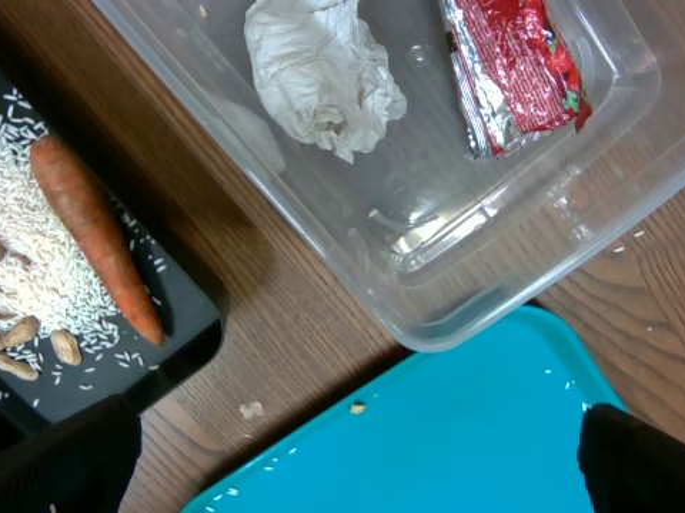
Input: Tell me the distance between the camera and pixel column 670, row 405.
Output: About 11.8 inches.
Input: Looking at this photo, would you say pixel column 119, row 218 is nearer to the camera than pixel column 151, row 470? Answer yes or no.
Output: Yes.
Input: If I'm looking through this camera, how far away is pixel column 346, row 297?
Output: About 11.2 inches.
Input: Figure out whether pixel column 501, row 351 or pixel column 682, row 482 is nearer the camera.
Output: Pixel column 682, row 482.
